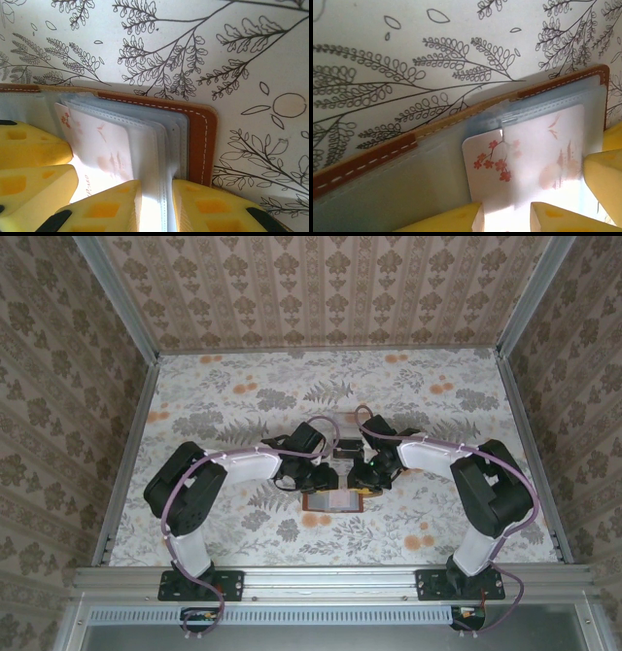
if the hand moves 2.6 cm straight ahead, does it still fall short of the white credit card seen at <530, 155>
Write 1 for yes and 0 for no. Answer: 0
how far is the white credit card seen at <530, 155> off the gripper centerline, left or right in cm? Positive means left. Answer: -1.0
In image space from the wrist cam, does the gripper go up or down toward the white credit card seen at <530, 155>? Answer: up
